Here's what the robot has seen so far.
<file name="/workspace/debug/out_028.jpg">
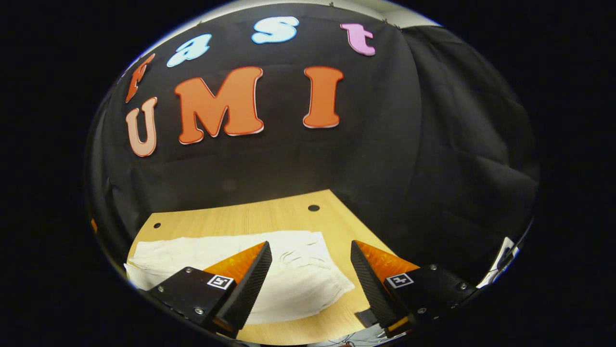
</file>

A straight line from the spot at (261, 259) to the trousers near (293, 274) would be 31 cm long.
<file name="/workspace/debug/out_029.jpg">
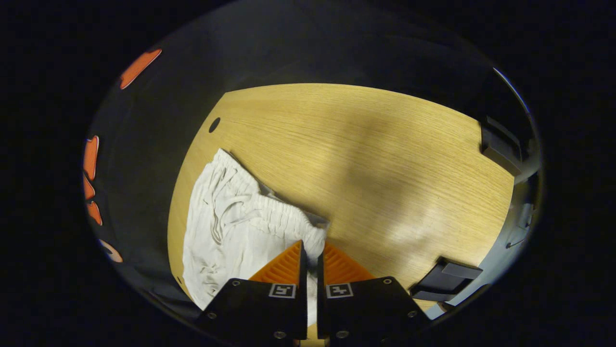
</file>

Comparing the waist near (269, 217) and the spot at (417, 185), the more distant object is the waist near (269, 217).
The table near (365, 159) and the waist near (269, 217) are 13 cm apart.
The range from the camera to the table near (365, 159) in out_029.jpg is 16 cm.
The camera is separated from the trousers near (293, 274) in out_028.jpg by 33 cm.
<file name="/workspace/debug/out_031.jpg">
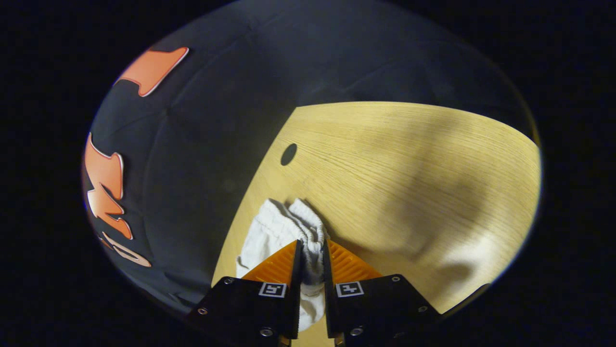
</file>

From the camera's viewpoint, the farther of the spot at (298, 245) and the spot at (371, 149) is the spot at (371, 149).
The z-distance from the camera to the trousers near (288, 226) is 17 cm.
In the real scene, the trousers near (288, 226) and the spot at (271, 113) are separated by 33 cm, point to point.
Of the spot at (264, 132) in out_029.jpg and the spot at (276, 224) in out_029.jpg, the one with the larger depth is the spot at (264, 132) in out_029.jpg.
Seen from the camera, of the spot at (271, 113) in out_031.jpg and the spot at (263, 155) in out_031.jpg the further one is the spot at (263, 155) in out_031.jpg.
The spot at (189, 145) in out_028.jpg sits 43 cm from the camera.
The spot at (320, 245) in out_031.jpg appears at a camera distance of 13 cm.
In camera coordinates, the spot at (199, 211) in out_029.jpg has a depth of 25 cm.
